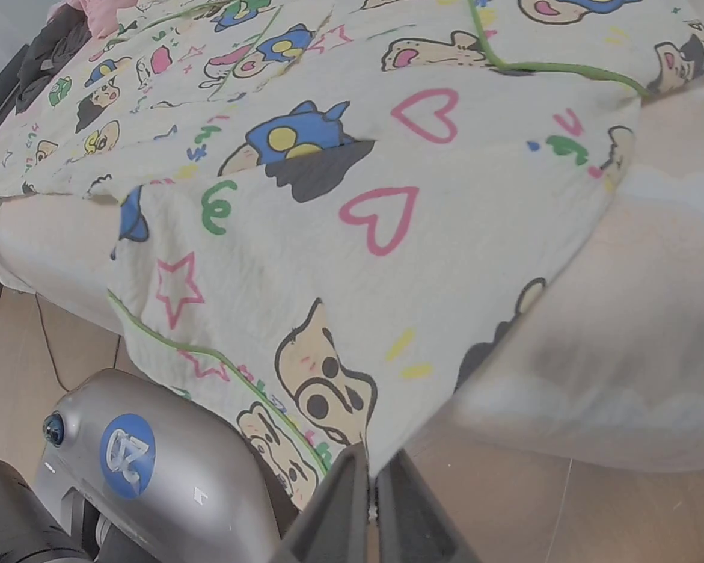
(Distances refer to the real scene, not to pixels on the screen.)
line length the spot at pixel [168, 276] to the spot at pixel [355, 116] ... 9 centimeters
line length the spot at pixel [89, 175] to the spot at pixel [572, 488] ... 66 centimeters
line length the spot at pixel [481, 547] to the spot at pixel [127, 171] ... 60 centimeters
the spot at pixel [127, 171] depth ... 13 centimeters
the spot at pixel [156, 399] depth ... 32 centimeters
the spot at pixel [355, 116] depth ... 10 centimeters
